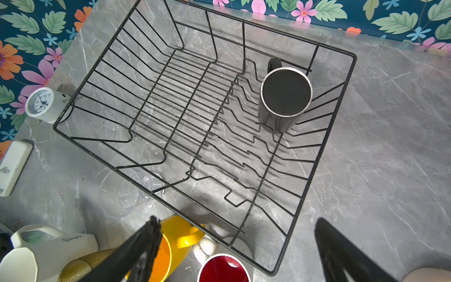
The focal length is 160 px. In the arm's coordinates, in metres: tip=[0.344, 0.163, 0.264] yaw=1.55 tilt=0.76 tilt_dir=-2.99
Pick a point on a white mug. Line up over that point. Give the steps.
White mug: at (223, 267)
Spot straight below the gripper: (252, 196)
Offset right in the image ~ -0.059 m
Offset up in the image ~ -0.117 m
Image right, in the arm's axes = (cos(yaw), sin(yaw)) = (cos(1.55), sin(1.55)) = (0.021, 1.000)
Image up, in the arm's axes = (-sin(yaw), cos(yaw)) = (-1.000, 0.021)
Move = offset right * image right + offset up * image up = -0.059 * (0.021, 1.000) + (-0.117) * (-1.000, 0.021) = (0.116, -0.061) m
Goal = tip + move = (0.344, 0.163) + (0.116, -0.061) = (0.460, 0.102) m
Length of the move = sqrt(0.116**2 + (-0.061)**2) = 0.131 m
Lined up before the move (within 0.02 m)? 0.131 >= 0.02, so no
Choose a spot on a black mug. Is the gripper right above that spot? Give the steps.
Black mug: at (285, 89)
Spot straight below the gripper: (252, 196)
Offset right in the image ~ 0.061 m
Offset up in the image ~ 0.153 m
Image right, in the arm's axes = (cos(yaw), sin(yaw)) = (cos(1.55), sin(1.55)) = (0.021, 1.000)
Image up, in the arm's axes = (-sin(yaw), cos(yaw)) = (-1.000, 0.021)
Move = offset right * image right + offset up * image up = 0.061 * (0.021, 1.000) + 0.153 * (-1.000, 0.021) = (-0.152, 0.064) m
Goal = tip + move = (0.344, 0.163) + (-0.152, 0.064) = (0.192, 0.227) m
Length of the move = sqrt((-0.152)**2 + 0.064**2) = 0.165 m
Lined up (within 0.02 m)? 0.165 >= 0.02, so no
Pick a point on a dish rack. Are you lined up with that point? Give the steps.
Dish rack: at (165, 99)
Spot straight below the gripper: (252, 196)
Offset right in the image ~ -0.214 m
Offset up in the image ~ 0.219 m
Image right, in the arm's axes = (cos(yaw), sin(yaw)) = (cos(1.55), sin(1.55)) = (0.021, 1.000)
Image up, in the arm's axes = (-sin(yaw), cos(yaw)) = (-1.000, 0.021)
Move = offset right * image right + offset up * image up = -0.214 * (0.021, 1.000) + 0.219 * (-1.000, 0.021) = (-0.223, -0.209) m
Goal = tip + move = (0.344, 0.163) + (-0.223, -0.209) = (0.121, -0.046) m
Length of the move = sqrt((-0.223)**2 + (-0.209)**2) = 0.306 m
Lined up (within 0.02 m)? 0.306 >= 0.02, so no
